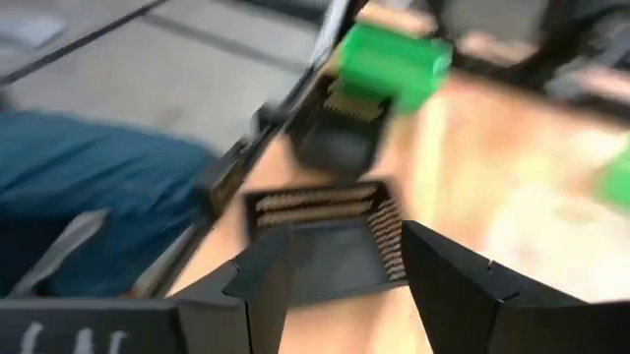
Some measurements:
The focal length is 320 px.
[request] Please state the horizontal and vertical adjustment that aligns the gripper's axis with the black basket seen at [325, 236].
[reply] 0.0 inches to the left, 4.7 inches down.
